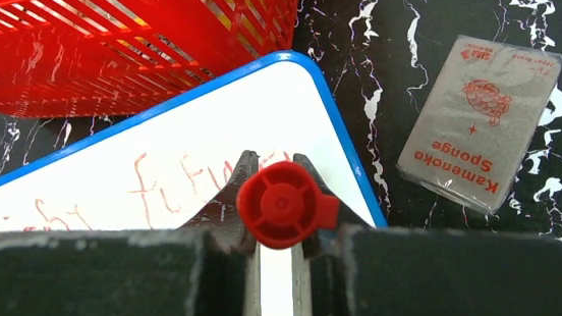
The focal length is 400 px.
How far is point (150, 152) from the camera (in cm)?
22.7
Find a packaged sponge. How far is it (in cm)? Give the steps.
Position in the image: (484, 122)
Opposite edges: (444, 196), (510, 45)
Size in pixels = √((510 - 444)² + (196 - 45)²) = 165 px
Actual size ≈ 11.5 cm
Distance = focal length · actual size / size in pixels = 400 · 11.5 / 165 = 27.9 cm
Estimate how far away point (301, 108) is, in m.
0.206
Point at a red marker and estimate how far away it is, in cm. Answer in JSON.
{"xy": [283, 206], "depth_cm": 7.7}
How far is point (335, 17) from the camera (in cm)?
38.2
